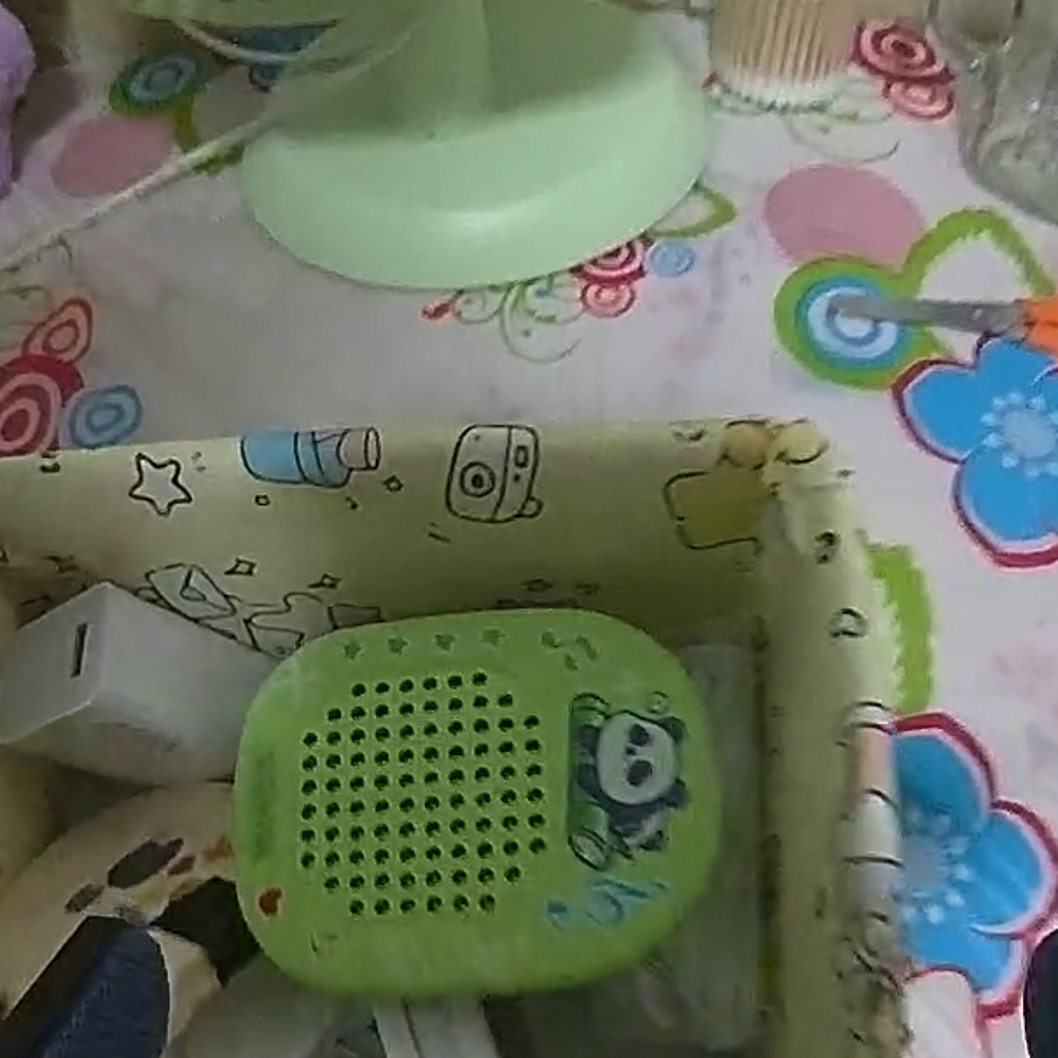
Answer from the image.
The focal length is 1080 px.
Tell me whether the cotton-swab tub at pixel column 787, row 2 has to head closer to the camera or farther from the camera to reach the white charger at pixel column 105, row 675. closer
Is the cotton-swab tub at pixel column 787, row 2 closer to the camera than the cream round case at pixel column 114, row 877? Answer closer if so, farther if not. farther
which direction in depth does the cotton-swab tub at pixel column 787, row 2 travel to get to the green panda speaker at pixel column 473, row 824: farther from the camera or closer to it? closer
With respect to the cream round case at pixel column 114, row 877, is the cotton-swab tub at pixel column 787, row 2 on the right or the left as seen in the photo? right
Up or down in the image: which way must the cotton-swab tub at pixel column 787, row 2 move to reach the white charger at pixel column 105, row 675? down
